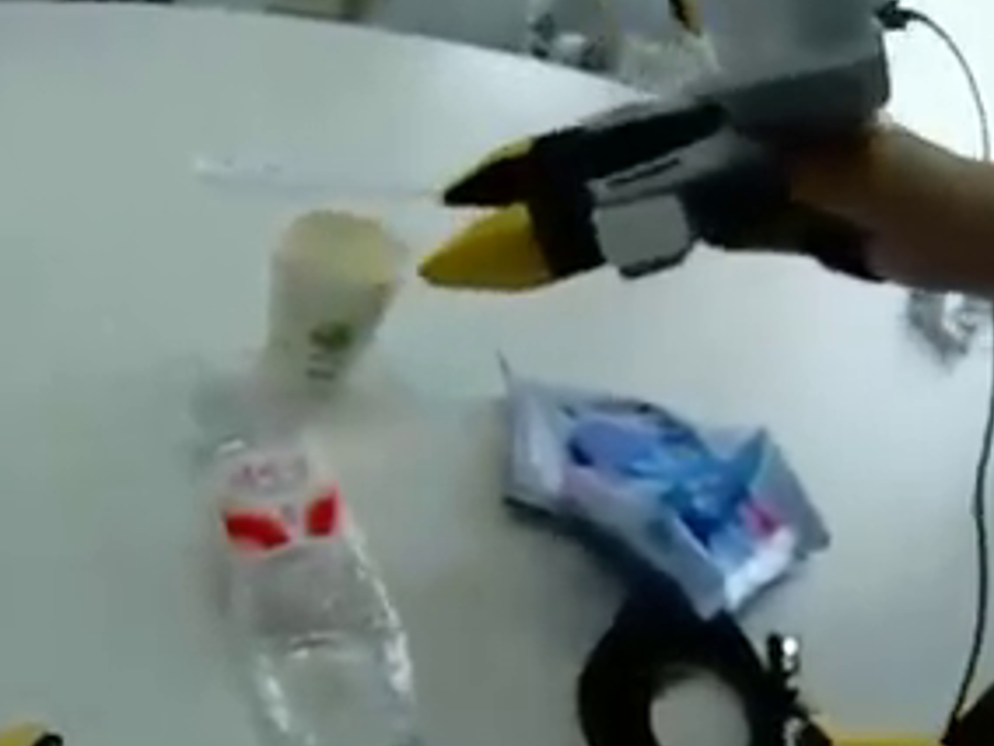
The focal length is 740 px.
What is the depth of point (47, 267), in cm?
41.7
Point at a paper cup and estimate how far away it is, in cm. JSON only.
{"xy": [337, 316], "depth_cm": 35.7}
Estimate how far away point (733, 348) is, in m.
0.592
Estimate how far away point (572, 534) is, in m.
0.374
